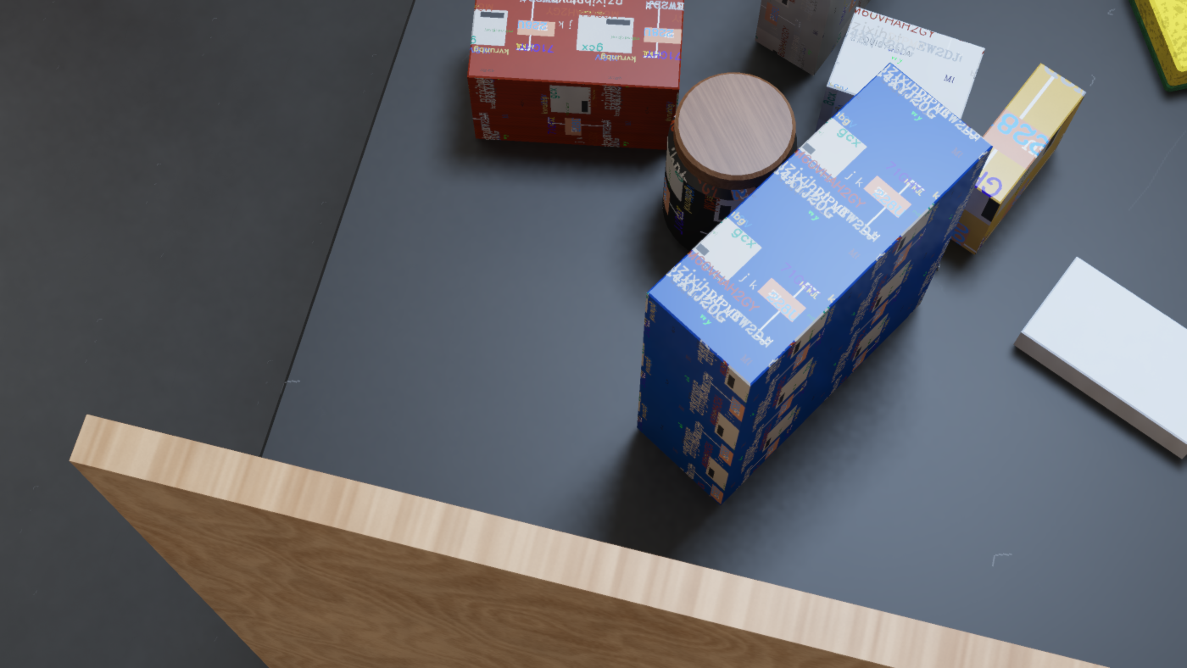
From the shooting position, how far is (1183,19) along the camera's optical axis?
997 millimetres

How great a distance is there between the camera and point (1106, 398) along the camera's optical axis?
36.69 inches

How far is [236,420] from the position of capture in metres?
1.77

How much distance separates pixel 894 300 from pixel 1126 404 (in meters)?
0.15

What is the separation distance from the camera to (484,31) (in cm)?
94.2

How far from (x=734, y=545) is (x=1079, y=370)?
0.676 ft

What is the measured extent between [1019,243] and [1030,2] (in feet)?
0.51

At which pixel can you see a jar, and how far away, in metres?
(722,151), 0.881 metres

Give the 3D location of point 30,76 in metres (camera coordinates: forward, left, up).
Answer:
(1.917, 0.618, 0.282)

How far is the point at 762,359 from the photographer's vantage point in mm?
747

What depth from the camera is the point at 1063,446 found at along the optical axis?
933 millimetres

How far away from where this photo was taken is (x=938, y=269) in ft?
3.16

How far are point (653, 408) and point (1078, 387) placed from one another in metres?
0.24

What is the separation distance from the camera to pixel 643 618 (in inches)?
27.31

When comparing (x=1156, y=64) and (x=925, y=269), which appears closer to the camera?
(x=925, y=269)

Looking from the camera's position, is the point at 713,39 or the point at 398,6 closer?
the point at 713,39

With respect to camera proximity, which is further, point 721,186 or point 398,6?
point 398,6

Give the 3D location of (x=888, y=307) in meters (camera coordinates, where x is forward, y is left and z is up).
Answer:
(0.883, -0.149, 0.014)
